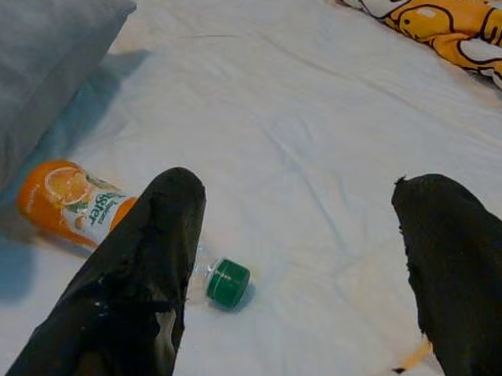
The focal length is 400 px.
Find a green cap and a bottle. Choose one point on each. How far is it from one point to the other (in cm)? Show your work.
Green cap: at (224, 281), depth ≈ 28.9 cm
Bottle: at (85, 206), depth ≈ 30.5 cm
Gap in the image plane ≈ 11.9 cm
Depth gap = 30.5 − 28.9 = 1.6 cm
Distance = √(gap in the image plane² + depth gap²) = √(11.9² + 1.6²) = 12.0 cm
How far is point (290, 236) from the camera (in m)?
0.356
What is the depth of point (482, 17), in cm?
63.6
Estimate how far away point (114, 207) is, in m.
0.303
